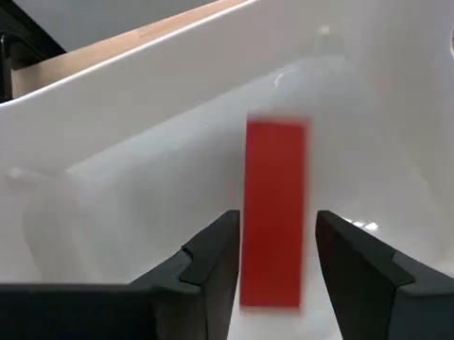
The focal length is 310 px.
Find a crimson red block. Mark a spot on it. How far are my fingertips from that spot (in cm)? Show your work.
Where the fingertips would meet: pixel (283, 226), depth ≈ 11.0 cm
Crimson red block: pixel (275, 212), depth ≈ 10.4 cm
Forward = object depth − fingertip depth = 10.4 − 11.0 = -0.6 cm
Right of the fingertips ≈ -0.3 cm
Down from the fingertips ≈ -0.5 cm
Total distance = √(forward² + right² + down²) = √((-0.6)² + (-0.3)² + (-0.5)²) = 0.8 cm
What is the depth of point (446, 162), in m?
0.136
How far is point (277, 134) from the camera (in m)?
0.107
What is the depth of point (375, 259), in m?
0.071
